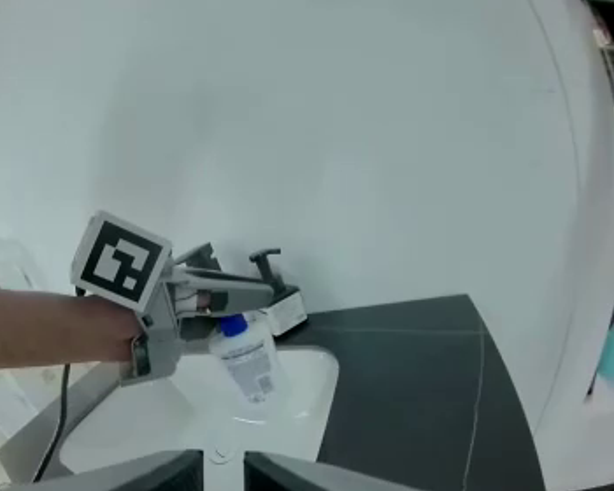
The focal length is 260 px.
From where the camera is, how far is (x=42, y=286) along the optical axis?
66.6cm

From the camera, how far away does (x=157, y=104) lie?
43.4 cm

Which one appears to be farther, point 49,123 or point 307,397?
point 49,123

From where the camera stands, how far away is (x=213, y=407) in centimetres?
42.7

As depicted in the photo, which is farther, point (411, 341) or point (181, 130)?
point (181, 130)

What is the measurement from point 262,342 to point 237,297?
0.205 ft

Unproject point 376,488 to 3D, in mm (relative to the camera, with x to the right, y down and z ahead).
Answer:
(26, 68, 60)

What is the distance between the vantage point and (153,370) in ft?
0.673

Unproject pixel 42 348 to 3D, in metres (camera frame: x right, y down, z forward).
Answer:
(-0.215, 0.074, 0.136)

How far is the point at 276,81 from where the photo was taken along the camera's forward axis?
401 mm

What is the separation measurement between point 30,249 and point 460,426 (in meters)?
1.196

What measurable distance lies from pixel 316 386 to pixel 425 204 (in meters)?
0.313

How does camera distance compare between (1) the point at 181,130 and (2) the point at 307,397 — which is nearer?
(2) the point at 307,397

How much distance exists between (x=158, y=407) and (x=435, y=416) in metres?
0.482

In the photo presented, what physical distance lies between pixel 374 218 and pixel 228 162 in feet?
0.822

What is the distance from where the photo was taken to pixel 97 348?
171mm

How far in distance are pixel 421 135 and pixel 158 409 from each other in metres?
0.650

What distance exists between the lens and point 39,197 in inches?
21.71

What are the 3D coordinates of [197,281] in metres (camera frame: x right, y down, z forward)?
(-0.097, 0.030, 0.222)

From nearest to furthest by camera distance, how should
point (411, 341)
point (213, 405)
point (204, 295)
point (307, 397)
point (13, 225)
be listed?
point (204, 295), point (411, 341), point (307, 397), point (213, 405), point (13, 225)

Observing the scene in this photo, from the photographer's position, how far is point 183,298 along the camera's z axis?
0.701ft

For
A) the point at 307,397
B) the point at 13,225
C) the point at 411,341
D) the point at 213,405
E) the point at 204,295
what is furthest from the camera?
the point at 13,225

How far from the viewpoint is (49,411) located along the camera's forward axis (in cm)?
30.8
